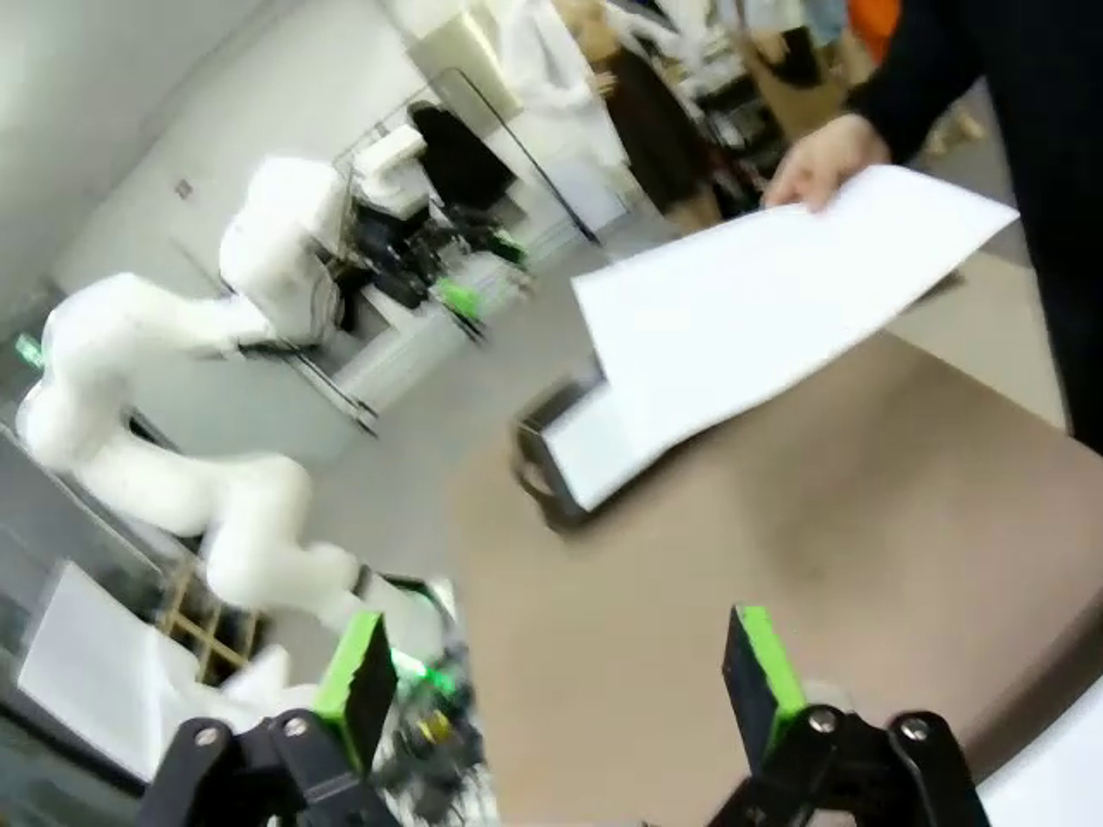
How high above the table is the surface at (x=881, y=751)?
about 329 millimetres
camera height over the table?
about 437 millimetres
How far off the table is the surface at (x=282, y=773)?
about 385 millimetres
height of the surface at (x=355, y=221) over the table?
about 410 millimetres
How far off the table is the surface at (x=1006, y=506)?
about 0 millimetres
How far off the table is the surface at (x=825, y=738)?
about 336 millimetres
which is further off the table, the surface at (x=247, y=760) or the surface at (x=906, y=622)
the surface at (x=247, y=760)
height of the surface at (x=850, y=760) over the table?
about 332 millimetres
